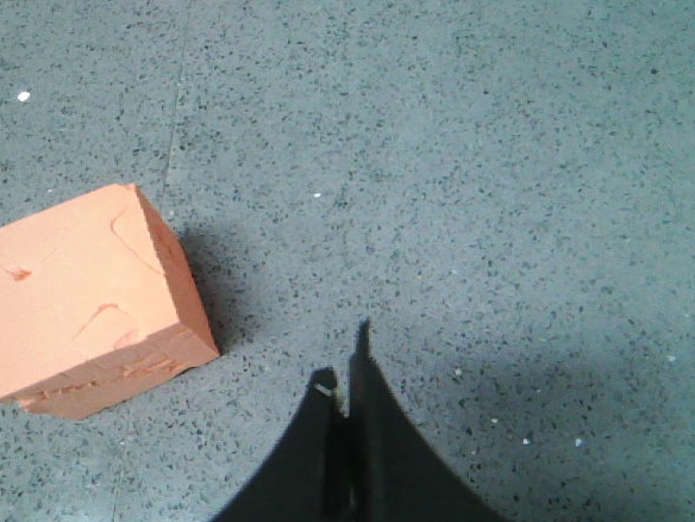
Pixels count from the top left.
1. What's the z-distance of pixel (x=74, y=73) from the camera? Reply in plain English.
Measured from the camera, pixel (x=74, y=73) is 12 in away.
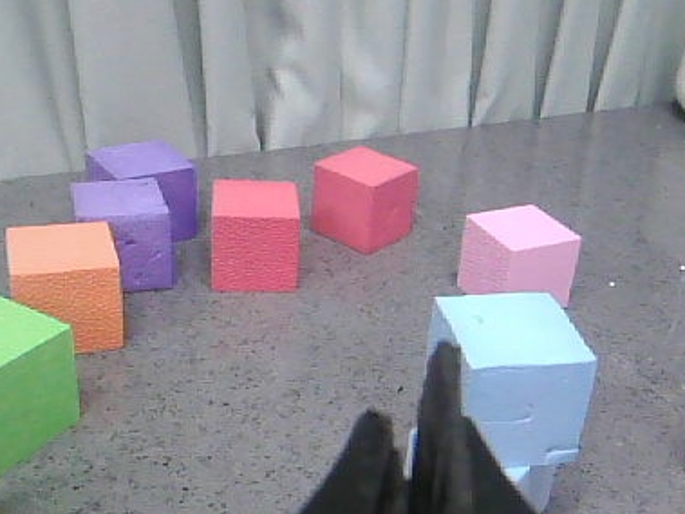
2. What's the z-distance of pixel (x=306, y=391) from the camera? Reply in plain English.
Measured from the camera, pixel (x=306, y=391) is 21 in away.
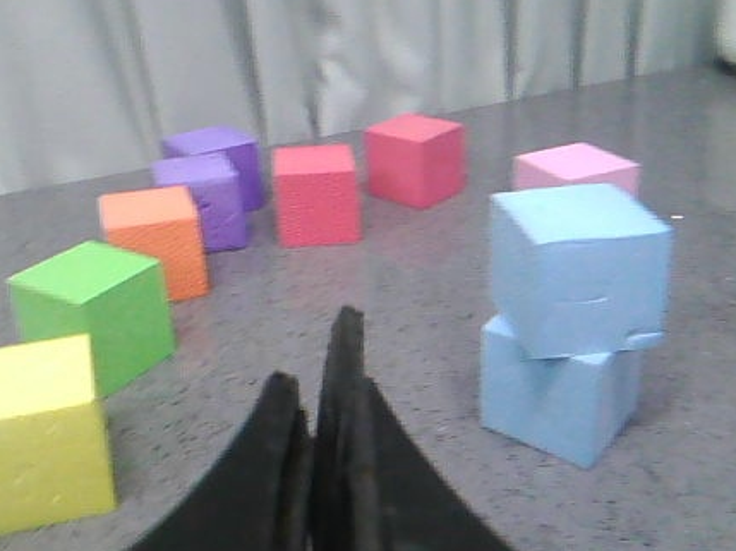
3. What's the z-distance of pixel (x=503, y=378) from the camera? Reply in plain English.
Measured from the camera, pixel (x=503, y=378) is 16 in away.
